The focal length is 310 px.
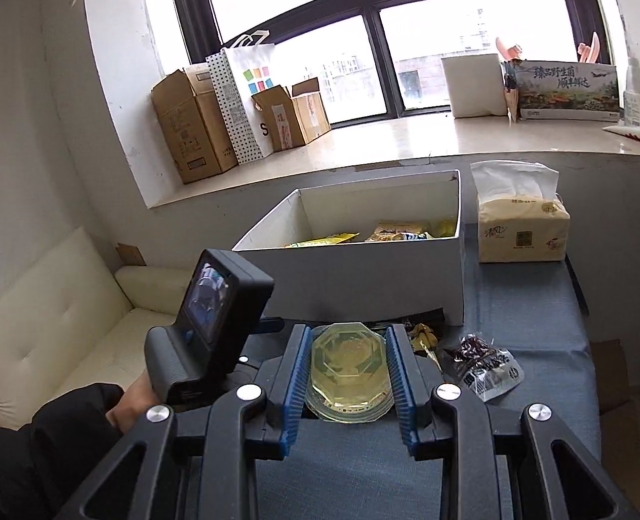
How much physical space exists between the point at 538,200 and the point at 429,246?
0.215 metres

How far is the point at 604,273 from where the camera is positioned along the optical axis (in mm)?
415

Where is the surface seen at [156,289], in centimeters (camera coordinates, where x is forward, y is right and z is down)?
(104.5, -62.1, 11.4)

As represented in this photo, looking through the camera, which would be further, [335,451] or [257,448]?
[335,451]

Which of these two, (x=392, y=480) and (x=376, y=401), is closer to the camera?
(x=376, y=401)

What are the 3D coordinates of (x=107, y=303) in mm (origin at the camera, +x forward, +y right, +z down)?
(1147, -975, 201)

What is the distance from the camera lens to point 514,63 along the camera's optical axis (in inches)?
20.34

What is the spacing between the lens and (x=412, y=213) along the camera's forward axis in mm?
483

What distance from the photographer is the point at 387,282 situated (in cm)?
32.9

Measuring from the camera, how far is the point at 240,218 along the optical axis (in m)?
0.765

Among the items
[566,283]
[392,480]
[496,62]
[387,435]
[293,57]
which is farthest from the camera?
[293,57]

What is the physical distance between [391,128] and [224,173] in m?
0.552

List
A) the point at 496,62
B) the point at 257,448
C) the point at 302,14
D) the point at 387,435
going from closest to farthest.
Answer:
1. the point at 257,448
2. the point at 387,435
3. the point at 496,62
4. the point at 302,14

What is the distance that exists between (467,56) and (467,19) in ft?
0.876

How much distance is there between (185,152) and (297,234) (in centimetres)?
69.1

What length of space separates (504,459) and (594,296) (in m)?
0.522

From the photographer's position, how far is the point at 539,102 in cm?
53.7

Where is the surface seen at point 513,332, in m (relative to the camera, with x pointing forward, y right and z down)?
(0.289, 0.216, 0.083)

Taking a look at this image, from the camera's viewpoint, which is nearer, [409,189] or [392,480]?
[392,480]

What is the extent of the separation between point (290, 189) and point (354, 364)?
57.0cm

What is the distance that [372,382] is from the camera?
11.5cm

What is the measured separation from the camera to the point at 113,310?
1.170m

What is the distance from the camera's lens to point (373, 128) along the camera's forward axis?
0.879 metres
